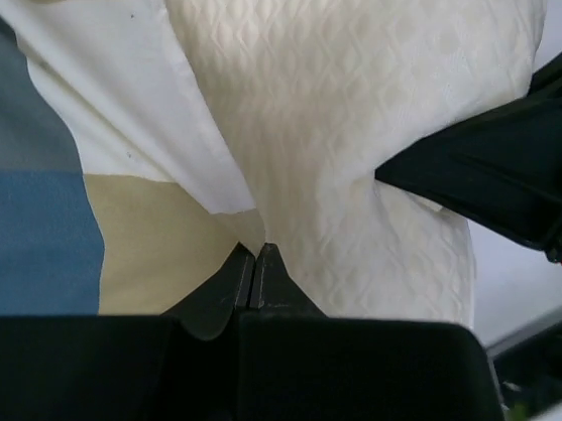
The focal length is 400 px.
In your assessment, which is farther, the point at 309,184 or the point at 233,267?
the point at 309,184

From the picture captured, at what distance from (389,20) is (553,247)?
0.118 meters

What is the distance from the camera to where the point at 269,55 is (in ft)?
0.649

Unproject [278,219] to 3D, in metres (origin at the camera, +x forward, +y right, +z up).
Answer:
(0.201, -0.001, -0.004)

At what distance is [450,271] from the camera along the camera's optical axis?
19.0 cm

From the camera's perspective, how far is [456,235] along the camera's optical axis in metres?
0.192

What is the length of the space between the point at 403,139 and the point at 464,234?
0.196ft

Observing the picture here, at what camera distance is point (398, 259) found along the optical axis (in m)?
0.187

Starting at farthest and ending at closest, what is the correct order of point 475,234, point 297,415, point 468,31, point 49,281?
point 475,234 → point 49,281 → point 468,31 → point 297,415

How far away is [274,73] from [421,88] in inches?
2.81

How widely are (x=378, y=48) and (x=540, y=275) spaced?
442 millimetres

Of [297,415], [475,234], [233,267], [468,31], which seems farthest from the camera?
[475,234]

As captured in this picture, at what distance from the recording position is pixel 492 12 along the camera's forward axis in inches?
6.34

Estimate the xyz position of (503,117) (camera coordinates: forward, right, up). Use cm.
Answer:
(15.6, 8.8, 3.7)

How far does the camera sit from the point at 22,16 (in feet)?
0.749

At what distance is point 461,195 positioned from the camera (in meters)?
0.177

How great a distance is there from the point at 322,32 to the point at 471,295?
0.480 ft

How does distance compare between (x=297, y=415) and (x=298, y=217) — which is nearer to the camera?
(x=297, y=415)

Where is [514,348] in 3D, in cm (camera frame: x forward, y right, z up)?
(49.4, 28.7, -17.1)

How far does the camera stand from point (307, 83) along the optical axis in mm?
191

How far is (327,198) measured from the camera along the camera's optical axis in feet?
0.612

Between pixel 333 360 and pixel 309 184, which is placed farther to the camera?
pixel 309 184

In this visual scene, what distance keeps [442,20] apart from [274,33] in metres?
0.077
